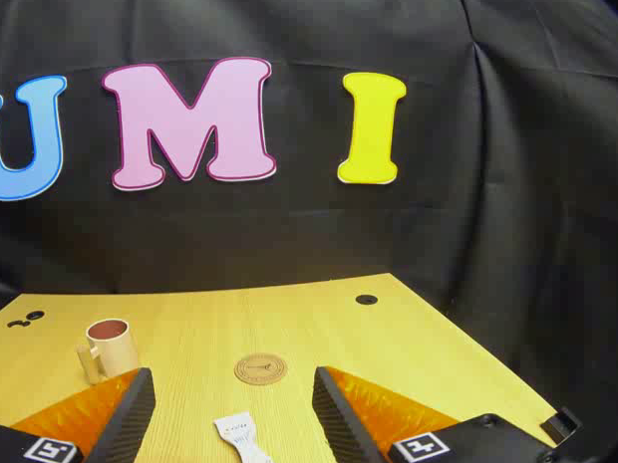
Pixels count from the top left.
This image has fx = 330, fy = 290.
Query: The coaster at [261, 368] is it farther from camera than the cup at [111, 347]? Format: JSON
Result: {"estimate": true}
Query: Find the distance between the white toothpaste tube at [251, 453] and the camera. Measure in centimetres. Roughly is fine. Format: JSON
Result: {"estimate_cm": 31}
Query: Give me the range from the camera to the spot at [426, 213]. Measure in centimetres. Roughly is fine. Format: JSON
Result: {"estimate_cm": 86}
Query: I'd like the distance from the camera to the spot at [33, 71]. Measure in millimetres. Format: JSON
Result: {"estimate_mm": 407}
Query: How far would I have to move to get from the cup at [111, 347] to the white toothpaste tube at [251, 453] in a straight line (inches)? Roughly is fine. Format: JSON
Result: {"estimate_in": 11}
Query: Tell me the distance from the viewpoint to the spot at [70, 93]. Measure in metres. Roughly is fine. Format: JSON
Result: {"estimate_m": 0.47}
